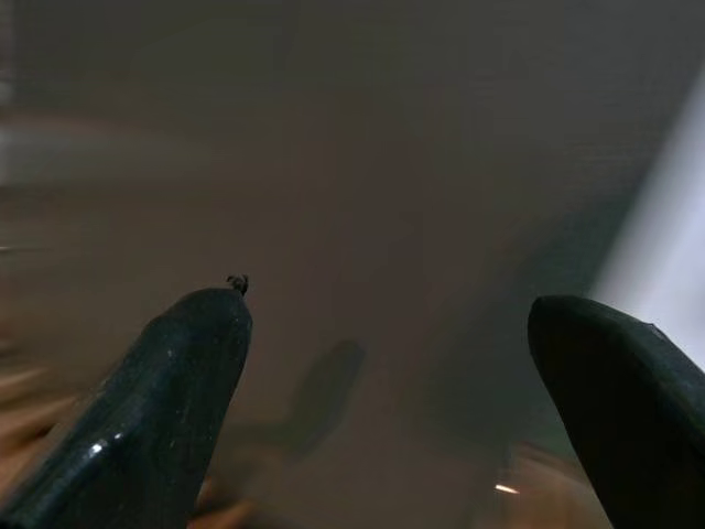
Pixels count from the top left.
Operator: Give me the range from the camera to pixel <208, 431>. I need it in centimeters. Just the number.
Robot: 7.7
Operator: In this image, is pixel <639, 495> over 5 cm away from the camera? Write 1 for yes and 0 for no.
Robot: 1
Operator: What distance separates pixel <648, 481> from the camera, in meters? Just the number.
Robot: 0.067
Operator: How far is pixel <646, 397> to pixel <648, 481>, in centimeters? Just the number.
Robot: 1.3
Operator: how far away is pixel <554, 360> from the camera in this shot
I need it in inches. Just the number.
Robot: 3.6
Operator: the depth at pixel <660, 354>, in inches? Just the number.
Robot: 2.7
